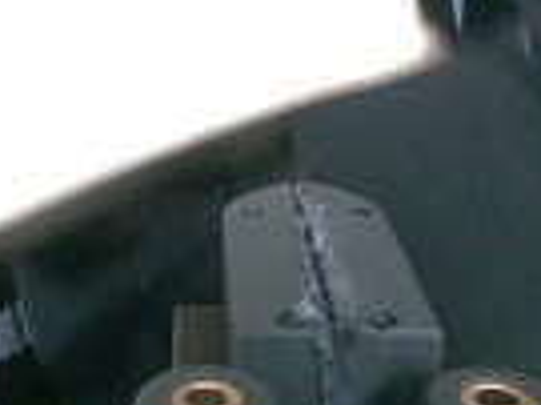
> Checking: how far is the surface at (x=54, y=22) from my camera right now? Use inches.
Somewhere near 6.8 in.
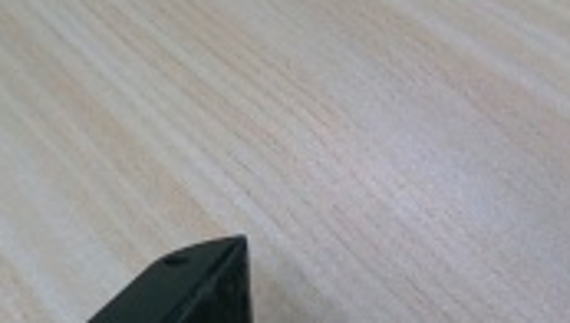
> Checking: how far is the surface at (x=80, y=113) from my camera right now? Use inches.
Somewhere near 5.6 in.
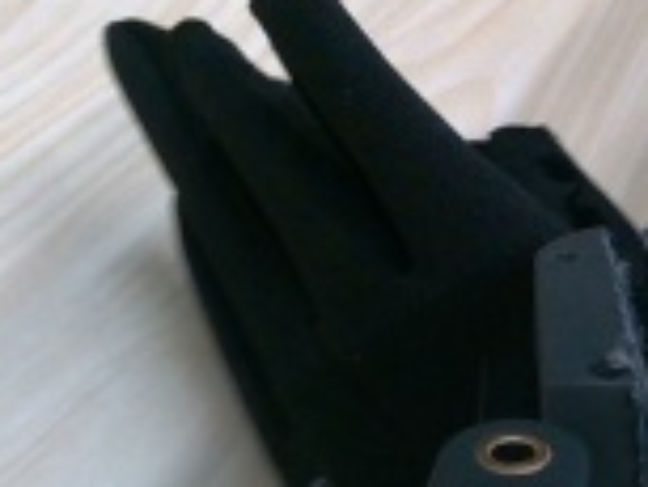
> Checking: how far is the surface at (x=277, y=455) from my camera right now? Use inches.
Somewhere near 7.1 in.
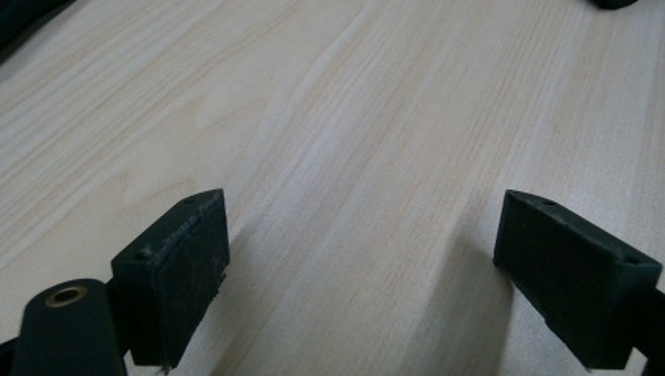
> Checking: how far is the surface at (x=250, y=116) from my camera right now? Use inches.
Somewhere near 5.1 in.
